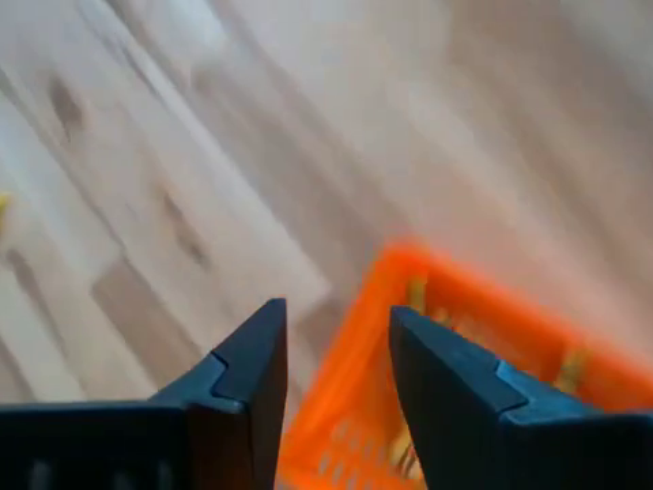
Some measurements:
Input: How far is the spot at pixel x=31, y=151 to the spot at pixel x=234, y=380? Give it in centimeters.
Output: Close to 29.8 centimeters.
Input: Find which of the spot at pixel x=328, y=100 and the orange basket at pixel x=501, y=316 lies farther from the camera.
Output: The more distant is the spot at pixel x=328, y=100.
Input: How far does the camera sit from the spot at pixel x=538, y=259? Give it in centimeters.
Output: The camera is 20.3 centimeters from the spot at pixel x=538, y=259.
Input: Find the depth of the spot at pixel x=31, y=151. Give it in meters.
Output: Approximately 0.286 meters.
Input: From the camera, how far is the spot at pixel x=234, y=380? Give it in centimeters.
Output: Around 6.6 centimeters.
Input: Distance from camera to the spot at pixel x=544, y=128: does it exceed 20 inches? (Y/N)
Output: N
